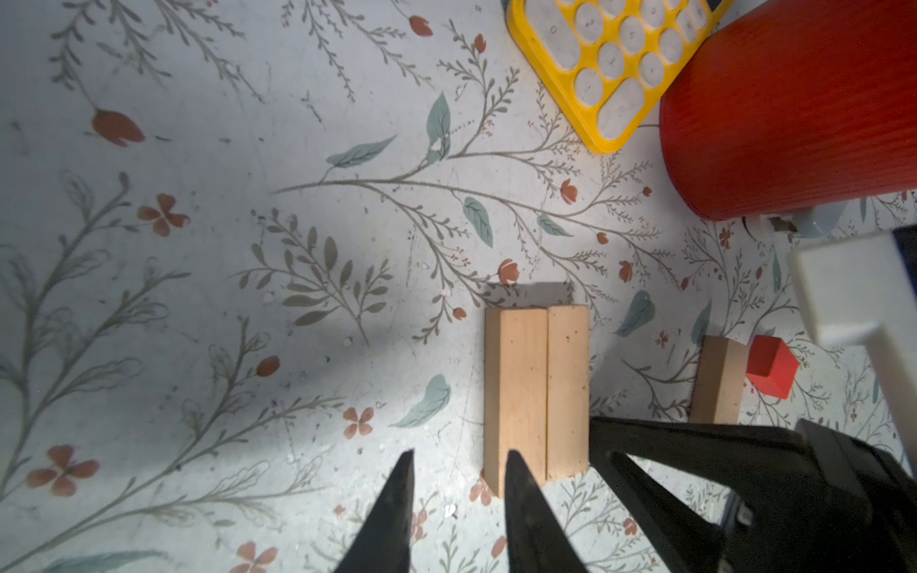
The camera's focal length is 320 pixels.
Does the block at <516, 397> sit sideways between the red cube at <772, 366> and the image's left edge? Yes
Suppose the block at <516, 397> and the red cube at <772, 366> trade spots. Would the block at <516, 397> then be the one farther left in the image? No
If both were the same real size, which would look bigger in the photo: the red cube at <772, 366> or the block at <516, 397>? The block
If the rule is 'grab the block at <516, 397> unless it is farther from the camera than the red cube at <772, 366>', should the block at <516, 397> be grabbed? Yes
